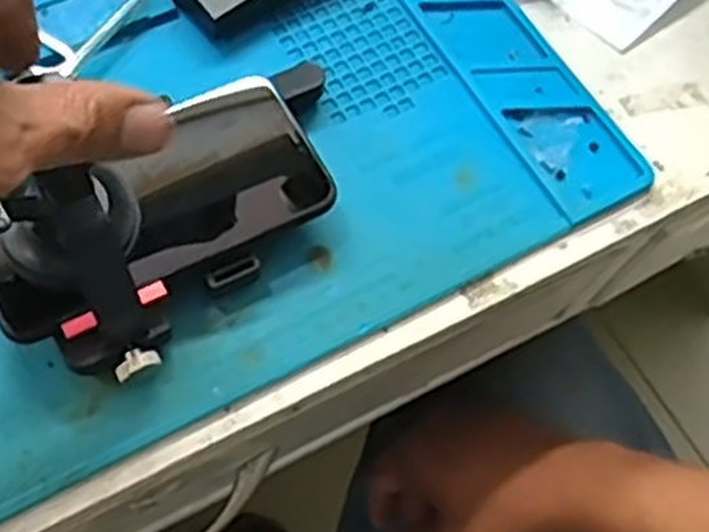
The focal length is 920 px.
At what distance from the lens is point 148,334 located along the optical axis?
36.2 cm

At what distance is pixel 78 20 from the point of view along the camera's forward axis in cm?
42.3

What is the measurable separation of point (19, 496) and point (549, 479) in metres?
0.29

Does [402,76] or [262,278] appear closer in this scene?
[262,278]

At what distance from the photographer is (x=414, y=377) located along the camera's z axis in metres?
0.50

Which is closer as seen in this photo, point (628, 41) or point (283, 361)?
point (283, 361)

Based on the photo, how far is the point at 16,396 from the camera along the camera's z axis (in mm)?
362

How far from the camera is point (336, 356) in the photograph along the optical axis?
0.39 meters

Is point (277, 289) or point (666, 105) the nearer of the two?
point (277, 289)

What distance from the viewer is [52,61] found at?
415 millimetres

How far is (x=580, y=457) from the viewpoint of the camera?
51.9cm

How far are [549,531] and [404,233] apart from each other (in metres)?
0.20

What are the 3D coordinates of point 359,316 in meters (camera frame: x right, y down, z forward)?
(0.001, 0.021, 0.398)

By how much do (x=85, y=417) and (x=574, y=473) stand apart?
27.2 centimetres

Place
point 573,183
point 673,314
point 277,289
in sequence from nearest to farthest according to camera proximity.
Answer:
point 277,289 < point 573,183 < point 673,314

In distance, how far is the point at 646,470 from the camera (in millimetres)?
505

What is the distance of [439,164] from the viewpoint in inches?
17.01

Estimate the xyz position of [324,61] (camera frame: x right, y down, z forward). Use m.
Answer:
(-0.015, -0.100, 0.448)

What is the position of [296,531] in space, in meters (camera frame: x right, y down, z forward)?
(-0.065, 0.291, 1.033)

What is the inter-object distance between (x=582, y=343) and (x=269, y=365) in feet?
1.15

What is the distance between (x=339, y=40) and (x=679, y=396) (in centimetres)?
91.0

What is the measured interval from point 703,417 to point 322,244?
0.94 meters

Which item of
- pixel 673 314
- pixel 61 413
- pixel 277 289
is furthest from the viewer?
pixel 673 314
